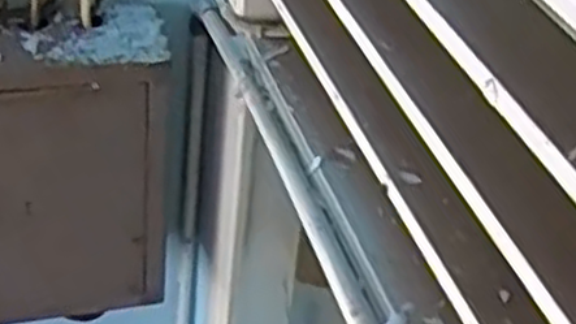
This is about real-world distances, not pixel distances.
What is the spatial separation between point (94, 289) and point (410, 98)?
688mm

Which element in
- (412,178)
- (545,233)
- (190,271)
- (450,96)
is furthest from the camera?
(190,271)

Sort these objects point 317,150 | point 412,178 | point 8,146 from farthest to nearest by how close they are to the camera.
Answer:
point 8,146 → point 317,150 → point 412,178

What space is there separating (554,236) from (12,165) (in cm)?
72.8

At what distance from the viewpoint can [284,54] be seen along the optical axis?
1127mm

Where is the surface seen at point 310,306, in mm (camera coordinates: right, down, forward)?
(36, 236, 1594)

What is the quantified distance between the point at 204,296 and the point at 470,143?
94.4 centimetres

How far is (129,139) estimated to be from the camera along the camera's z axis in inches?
47.29

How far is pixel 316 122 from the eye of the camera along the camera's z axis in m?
1.022

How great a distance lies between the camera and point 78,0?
119.8 centimetres

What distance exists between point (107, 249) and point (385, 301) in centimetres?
56.2

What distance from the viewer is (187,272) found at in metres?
1.548

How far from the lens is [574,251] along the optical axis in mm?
652

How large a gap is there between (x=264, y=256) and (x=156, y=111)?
411 mm

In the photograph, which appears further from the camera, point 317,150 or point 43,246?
point 43,246

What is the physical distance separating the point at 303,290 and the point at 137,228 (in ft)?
1.282

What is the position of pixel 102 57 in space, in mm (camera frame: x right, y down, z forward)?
(-221, -124, 1150)

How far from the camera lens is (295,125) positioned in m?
1.026

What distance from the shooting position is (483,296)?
0.709 metres

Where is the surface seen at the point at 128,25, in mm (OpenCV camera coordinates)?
(-199, -170, 1206)

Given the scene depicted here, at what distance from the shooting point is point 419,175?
32.23 inches

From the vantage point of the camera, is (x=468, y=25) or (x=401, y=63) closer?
(x=468, y=25)
